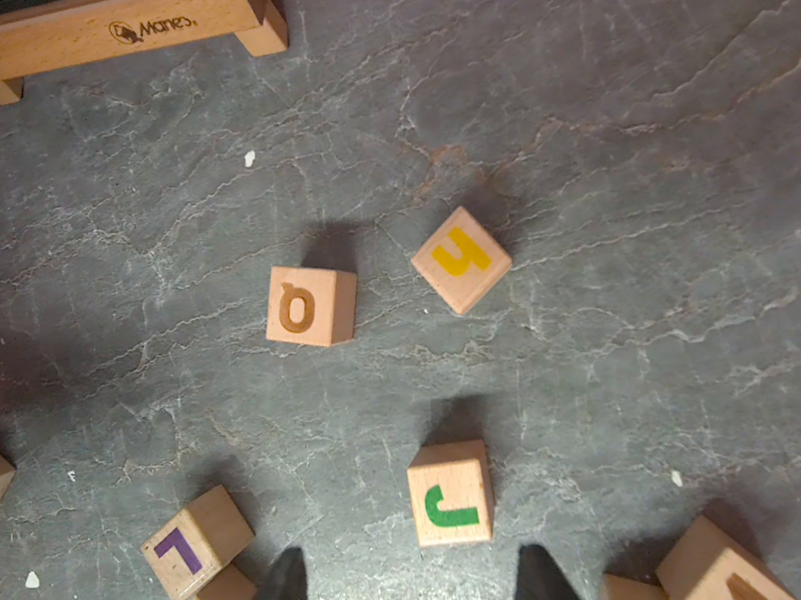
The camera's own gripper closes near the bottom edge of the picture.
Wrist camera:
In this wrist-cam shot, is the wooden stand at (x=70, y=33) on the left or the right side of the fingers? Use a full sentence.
With the gripper as reference, the wooden stand at (x=70, y=33) sits to the left.
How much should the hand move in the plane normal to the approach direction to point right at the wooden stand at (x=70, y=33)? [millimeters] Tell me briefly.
Move the gripper 139 mm left and 81 mm up.
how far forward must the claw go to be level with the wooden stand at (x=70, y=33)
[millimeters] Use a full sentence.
For the fingertips to be even with the wooden stand at (x=70, y=33), the arm must advance 167 mm.
